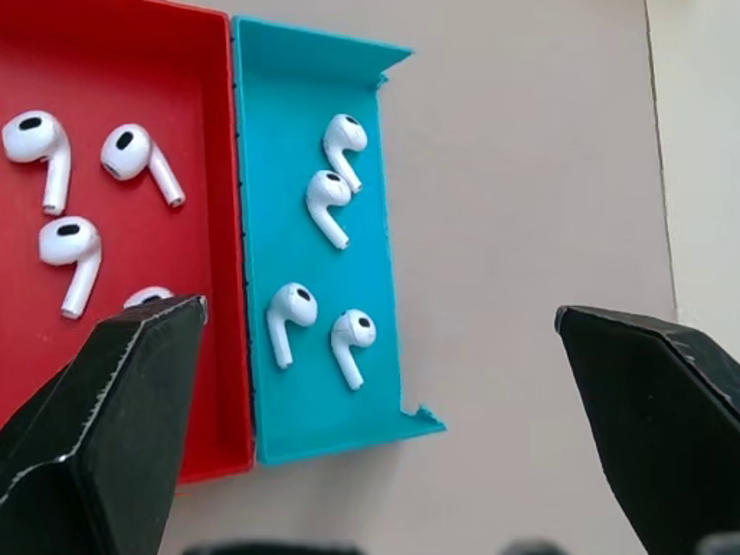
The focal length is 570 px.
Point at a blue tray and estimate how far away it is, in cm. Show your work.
Position in the image: (311, 244)
Edge pixels: (323, 32), (351, 449)
Size in the image = sqrt((351 - 323)^2 + (449 - 32)^2) = 418 px
Actual size: about 15.0 cm
Distance = focal length * actual size / size in the image = 570 * 15.0 / 418 = 20.5 cm
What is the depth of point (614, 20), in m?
0.34
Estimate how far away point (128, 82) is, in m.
0.20
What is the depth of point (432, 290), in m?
0.25
